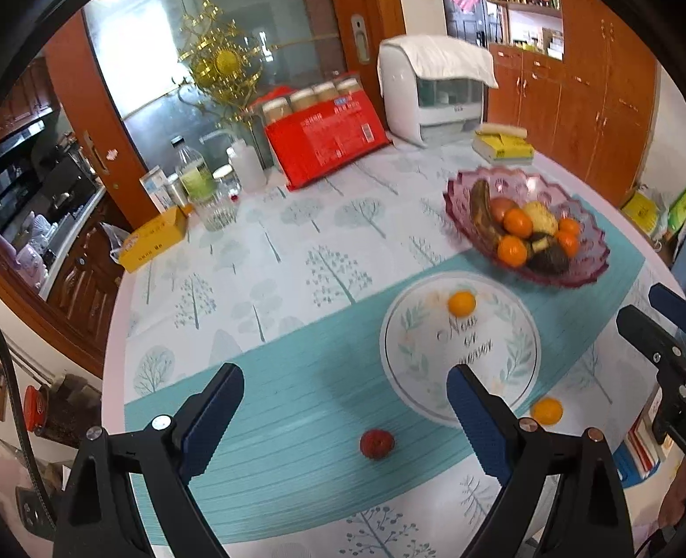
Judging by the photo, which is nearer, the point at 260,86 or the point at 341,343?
the point at 341,343

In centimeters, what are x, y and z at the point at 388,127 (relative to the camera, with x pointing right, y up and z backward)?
(13.0, 44.0, -68.8)

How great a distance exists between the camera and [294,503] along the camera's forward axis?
0.202m

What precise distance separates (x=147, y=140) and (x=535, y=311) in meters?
0.885

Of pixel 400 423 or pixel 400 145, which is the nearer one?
pixel 400 423

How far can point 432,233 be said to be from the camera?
41.3 centimetres

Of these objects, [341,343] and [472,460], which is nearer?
[472,460]

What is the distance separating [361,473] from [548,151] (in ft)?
7.532

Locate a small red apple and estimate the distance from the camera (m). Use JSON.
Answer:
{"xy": [377, 444], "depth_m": 0.215}

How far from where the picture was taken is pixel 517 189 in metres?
0.398

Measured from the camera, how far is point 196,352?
340 millimetres

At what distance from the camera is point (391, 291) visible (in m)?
0.354

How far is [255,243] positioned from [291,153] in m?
0.203

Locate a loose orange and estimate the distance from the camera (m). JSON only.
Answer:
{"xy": [546, 410], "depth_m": 0.194}

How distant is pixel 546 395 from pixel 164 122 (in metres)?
0.913

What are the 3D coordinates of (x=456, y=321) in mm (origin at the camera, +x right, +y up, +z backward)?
(139, -51, -309)

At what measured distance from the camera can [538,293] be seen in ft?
1.011

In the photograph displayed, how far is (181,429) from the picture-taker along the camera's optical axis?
0.062 meters

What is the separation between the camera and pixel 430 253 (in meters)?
0.386

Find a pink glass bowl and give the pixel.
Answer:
(458, 188)
